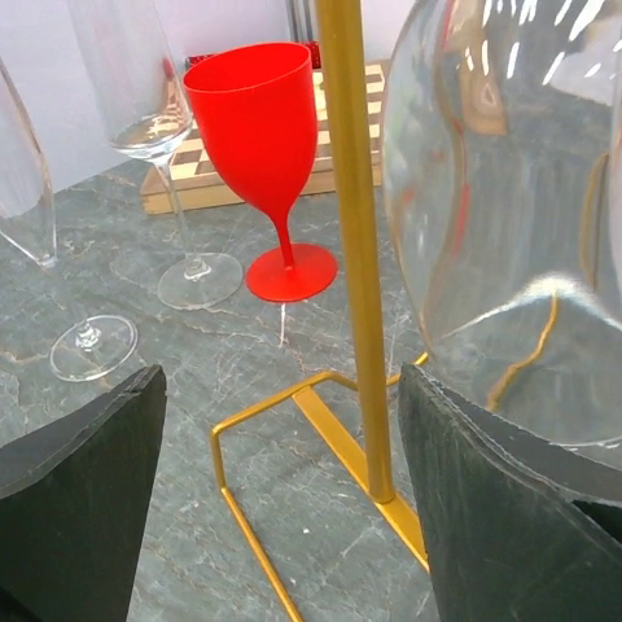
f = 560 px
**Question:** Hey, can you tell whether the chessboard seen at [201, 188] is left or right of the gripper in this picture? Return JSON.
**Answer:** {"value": "left"}

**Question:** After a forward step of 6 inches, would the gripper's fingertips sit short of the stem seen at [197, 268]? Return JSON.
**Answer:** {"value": true}

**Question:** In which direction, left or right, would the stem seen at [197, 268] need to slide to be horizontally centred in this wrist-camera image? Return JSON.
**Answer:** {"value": "right"}

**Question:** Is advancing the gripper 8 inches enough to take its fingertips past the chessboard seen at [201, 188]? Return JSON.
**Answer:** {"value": false}

